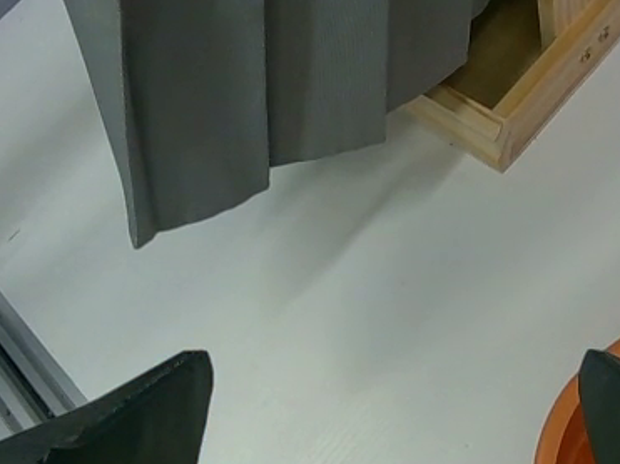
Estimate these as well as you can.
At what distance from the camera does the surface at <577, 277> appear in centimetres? 43.7
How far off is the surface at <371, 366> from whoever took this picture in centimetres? 46.6
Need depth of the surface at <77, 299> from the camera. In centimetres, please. 60.1
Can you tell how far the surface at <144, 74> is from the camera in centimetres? 31.7
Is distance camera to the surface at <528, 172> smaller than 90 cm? yes
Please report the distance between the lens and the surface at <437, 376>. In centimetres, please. 44.4
